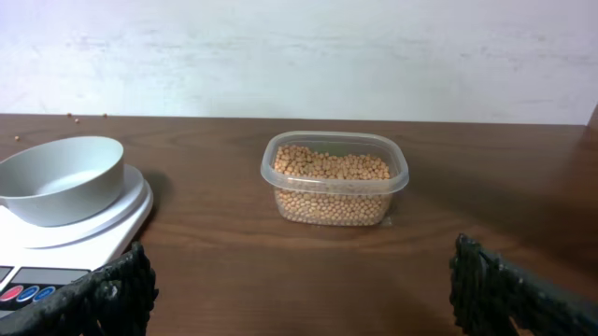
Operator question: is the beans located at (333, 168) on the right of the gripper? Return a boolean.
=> true
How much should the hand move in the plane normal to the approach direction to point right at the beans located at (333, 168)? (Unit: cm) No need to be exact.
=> right by 4 centimetres and down by 8 centimetres
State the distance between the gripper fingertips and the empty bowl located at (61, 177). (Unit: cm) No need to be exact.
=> 37 centimetres
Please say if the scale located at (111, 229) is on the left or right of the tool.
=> left
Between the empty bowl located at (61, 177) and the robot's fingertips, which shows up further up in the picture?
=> the empty bowl located at (61, 177)
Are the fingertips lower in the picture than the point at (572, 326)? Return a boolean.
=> false
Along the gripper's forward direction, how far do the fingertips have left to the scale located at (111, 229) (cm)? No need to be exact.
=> 18 centimetres
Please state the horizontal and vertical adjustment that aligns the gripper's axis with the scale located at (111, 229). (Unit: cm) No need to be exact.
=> left by 19 centimetres and down by 12 centimetres
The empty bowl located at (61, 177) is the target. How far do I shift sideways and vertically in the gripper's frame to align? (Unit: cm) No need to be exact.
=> left by 27 centimetres and down by 9 centimetres
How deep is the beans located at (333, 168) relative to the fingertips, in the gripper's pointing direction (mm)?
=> 254 millimetres
